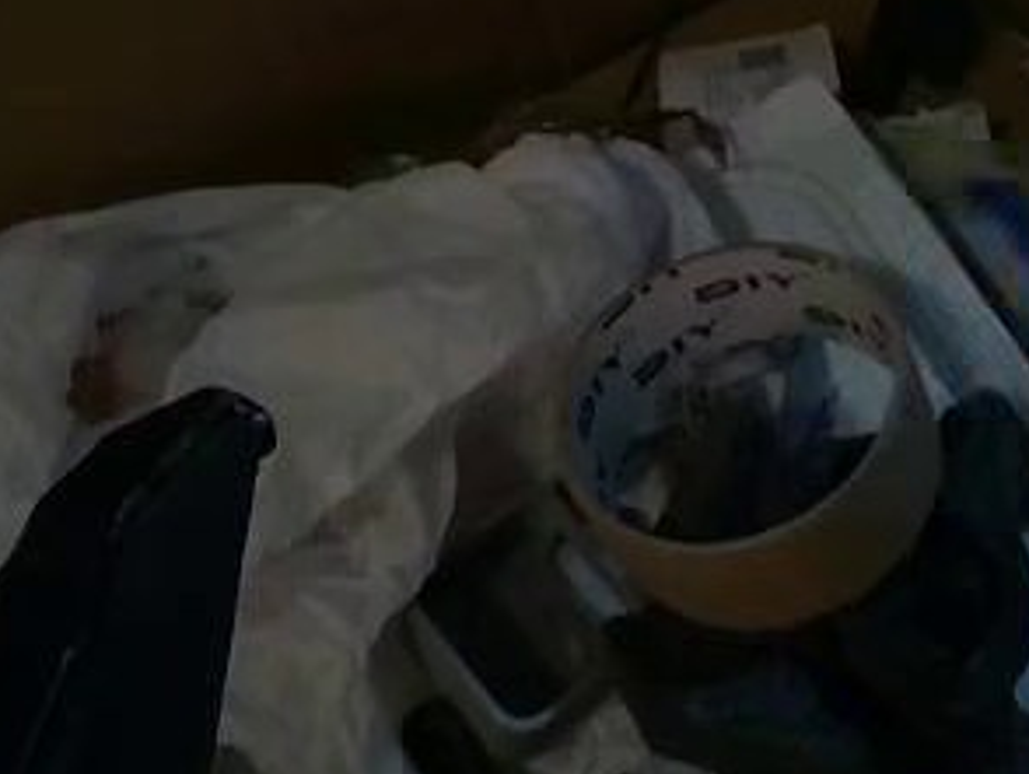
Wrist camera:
I'm curious how wide the tape roll is.
1. 3.9 cm
2. 2.0 cm
3. 7.6 cm
Answer:
3
How far from the camera would you say the tape roll is?
1. 31.7 cm
2. 48.6 cm
Answer:
1
